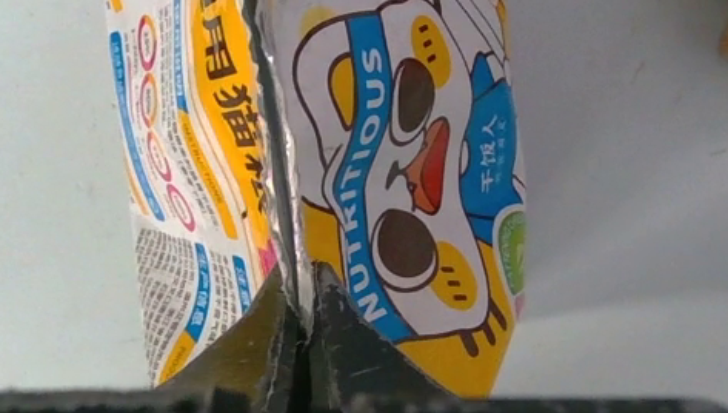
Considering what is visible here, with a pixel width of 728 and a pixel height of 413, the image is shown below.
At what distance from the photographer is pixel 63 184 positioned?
0.383 meters

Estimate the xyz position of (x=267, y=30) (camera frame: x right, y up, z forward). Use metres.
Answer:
(-0.022, 0.040, 0.147)

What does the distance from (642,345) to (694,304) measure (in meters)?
0.040

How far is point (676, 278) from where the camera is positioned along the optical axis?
16.27 inches

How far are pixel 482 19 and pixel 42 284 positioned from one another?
1.001ft

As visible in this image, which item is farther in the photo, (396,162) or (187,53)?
(396,162)

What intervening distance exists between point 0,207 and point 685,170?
40.8 cm

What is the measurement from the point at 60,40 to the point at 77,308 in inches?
6.39

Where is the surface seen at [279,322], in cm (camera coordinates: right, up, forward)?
(-1.3, -1.8, 10.3)

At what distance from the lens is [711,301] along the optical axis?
417mm

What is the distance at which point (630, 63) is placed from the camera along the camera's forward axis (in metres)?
0.389

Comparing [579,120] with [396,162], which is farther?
[579,120]

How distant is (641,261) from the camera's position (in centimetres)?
41.0

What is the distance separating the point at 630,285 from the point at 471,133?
0.722ft

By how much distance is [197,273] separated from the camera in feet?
0.752

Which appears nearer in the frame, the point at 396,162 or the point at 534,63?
the point at 396,162

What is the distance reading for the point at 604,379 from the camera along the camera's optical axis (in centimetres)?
42.2

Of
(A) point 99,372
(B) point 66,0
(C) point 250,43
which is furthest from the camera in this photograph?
(A) point 99,372

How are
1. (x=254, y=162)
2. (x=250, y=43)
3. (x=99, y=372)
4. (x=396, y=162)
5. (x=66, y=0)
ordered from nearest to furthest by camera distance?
(x=250, y=43), (x=254, y=162), (x=396, y=162), (x=66, y=0), (x=99, y=372)

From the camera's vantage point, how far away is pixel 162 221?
0.251 m

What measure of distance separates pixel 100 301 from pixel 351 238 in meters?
0.264

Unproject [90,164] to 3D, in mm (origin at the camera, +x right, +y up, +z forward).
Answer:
(-164, 25, 382)

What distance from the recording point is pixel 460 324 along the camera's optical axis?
21.2 cm
